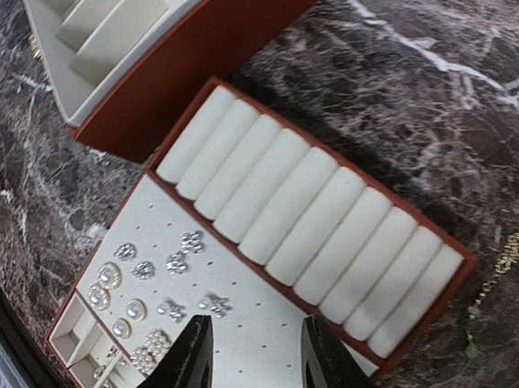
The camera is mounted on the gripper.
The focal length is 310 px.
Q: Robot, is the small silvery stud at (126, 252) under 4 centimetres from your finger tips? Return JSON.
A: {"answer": false}
